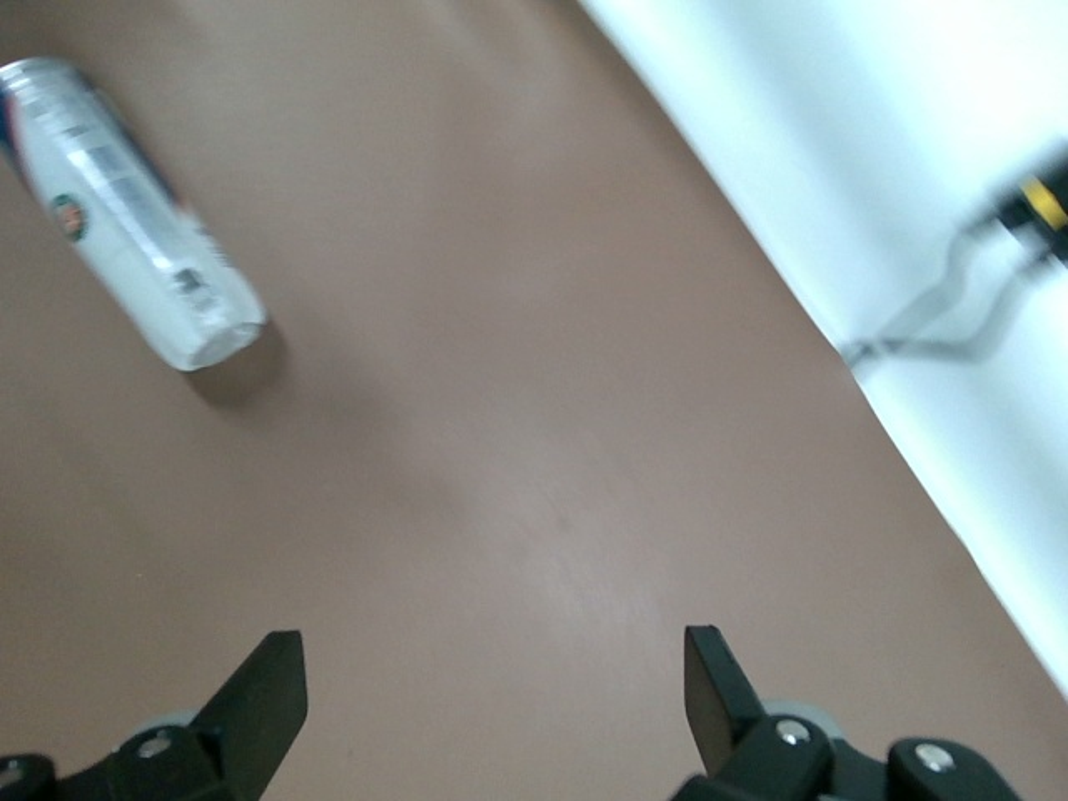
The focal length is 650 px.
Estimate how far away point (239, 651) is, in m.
0.481
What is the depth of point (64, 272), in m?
0.484
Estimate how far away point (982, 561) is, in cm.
57.0
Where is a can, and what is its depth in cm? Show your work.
Position in the image: (75, 157)
Edges: (73, 245), (163, 176)
Apparent span = sqrt((163 - 73)^2 + (245 - 176)^2) = 113 px
Physical span: about 8.0 cm
Distance from the camera = focal length * physical span / apparent span = 650 * 8.0 / 113 = 46.0 cm
